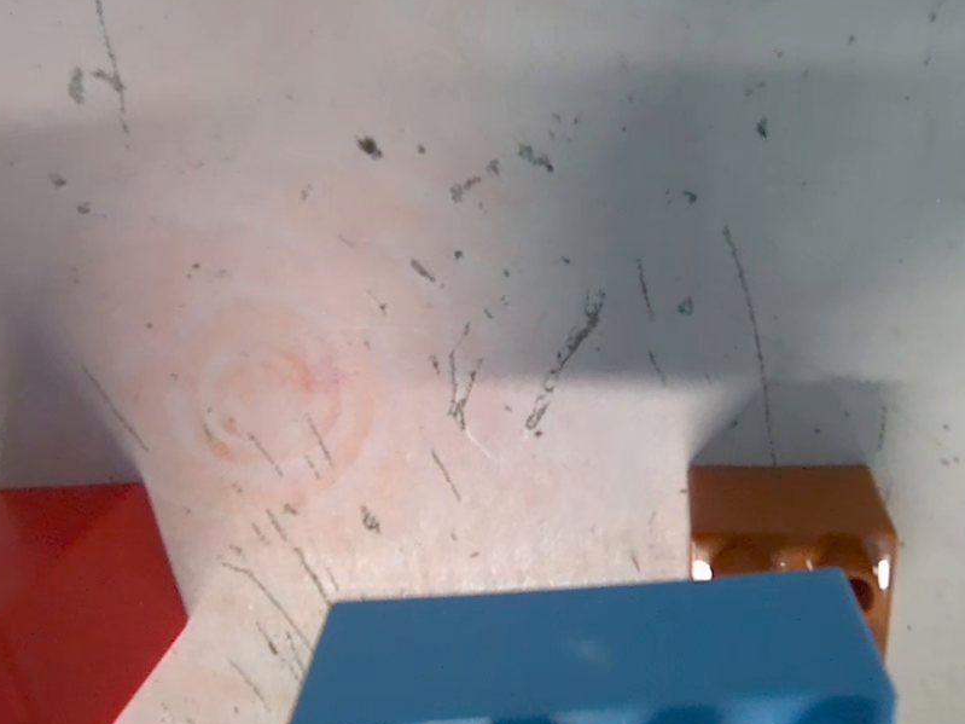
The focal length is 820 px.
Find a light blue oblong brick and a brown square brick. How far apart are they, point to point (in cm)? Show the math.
Light blue oblong brick: at (588, 684), depth ≈ 8.6 cm
Brown square brick: at (783, 516), depth ≈ 13.3 cm
Gap in the image plane ≈ 3.3 cm
Depth gap = 13.3 − 8.6 = 4.7 cm
Total distance = √(gap in the image plane² + depth gap²) = √(3.3² + 4.7²) = 5.7 cm
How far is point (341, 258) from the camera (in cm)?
13.9
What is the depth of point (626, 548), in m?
0.154
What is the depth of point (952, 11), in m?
0.118
